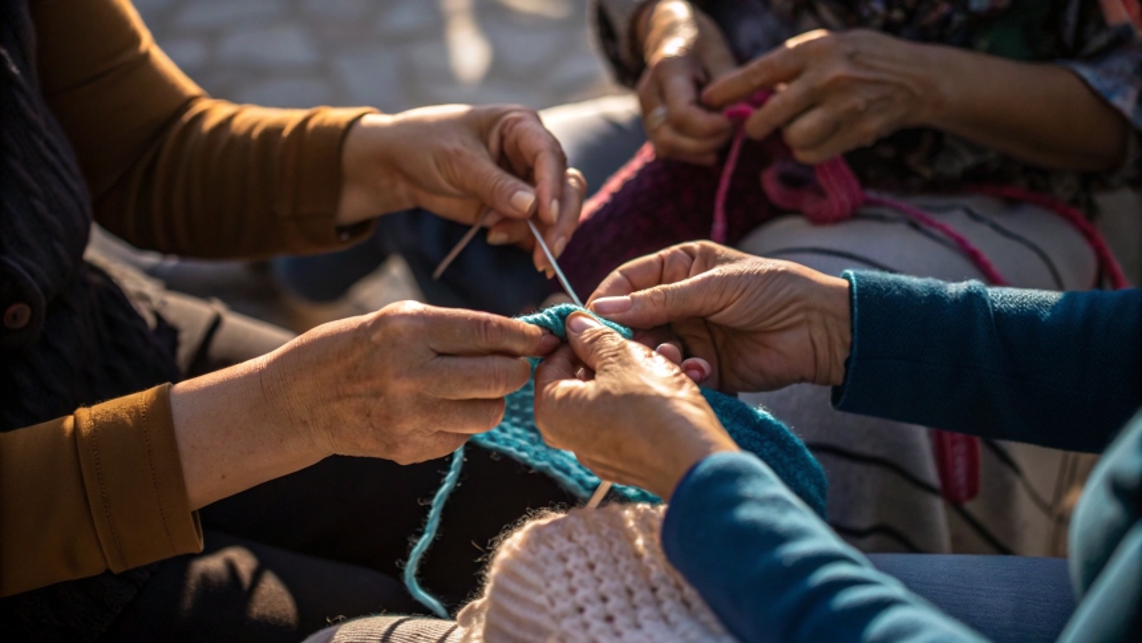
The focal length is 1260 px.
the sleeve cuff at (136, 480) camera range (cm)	75.4
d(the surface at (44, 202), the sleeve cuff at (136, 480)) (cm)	23.6
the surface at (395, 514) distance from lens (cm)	94.6
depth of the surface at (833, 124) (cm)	103.9
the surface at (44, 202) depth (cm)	87.1
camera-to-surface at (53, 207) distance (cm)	88.0
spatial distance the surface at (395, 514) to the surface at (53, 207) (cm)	32.7
